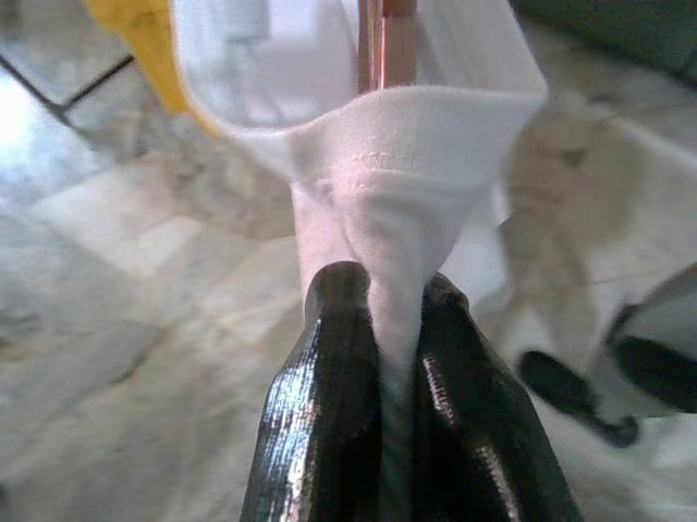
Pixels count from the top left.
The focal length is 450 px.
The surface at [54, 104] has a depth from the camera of 1077 mm.
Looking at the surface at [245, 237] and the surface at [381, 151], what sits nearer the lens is the surface at [381, 151].
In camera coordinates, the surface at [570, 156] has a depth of 897 mm.
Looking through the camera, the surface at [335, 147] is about 75 mm away.
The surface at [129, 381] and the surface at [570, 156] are 980 mm apart.
